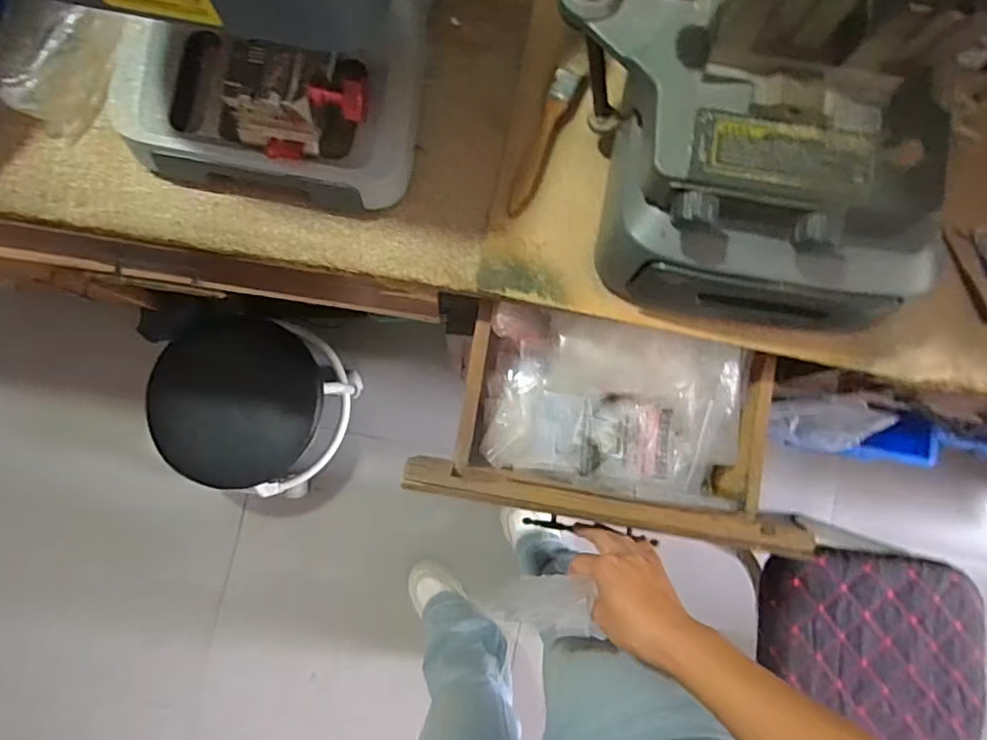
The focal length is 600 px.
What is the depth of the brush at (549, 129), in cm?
49.9
